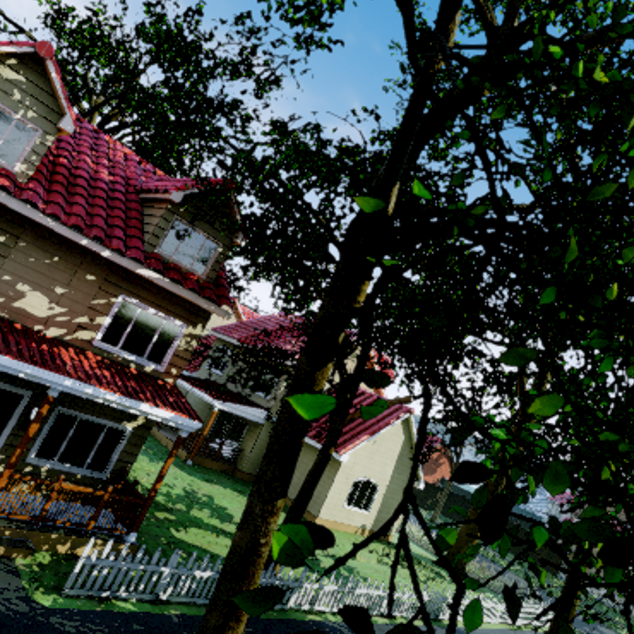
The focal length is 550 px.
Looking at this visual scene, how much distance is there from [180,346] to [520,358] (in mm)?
13752

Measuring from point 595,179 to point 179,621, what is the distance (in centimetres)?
1237

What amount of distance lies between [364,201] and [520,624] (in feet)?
86.9

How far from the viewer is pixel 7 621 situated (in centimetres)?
973

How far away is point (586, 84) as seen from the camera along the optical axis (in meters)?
4.17

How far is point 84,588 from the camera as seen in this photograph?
11354 mm

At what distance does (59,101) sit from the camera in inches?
500

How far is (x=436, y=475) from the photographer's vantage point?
216 ft

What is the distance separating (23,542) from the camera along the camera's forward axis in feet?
39.3

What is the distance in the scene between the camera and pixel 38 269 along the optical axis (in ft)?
43.2

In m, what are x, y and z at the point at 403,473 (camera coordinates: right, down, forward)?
(4.73, 8.19, 28.73)

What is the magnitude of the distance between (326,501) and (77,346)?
50.0 feet

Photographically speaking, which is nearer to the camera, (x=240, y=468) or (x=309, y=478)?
(x=309, y=478)

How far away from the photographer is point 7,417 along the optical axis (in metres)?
13.4

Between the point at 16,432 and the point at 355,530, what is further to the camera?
the point at 355,530

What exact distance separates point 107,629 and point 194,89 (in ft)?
42.4

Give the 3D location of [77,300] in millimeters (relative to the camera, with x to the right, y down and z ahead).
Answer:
(-5530, -419, 13793)

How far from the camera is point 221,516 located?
2054cm

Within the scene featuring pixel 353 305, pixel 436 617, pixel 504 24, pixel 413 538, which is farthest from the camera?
pixel 413 538

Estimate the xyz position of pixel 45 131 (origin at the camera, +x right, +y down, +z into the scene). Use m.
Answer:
(-5.83, -4.11, 12.72)

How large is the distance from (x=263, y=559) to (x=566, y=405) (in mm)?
6152

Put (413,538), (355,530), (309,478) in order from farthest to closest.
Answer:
(413,538) → (355,530) → (309,478)

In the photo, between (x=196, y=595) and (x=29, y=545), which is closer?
(x=29, y=545)
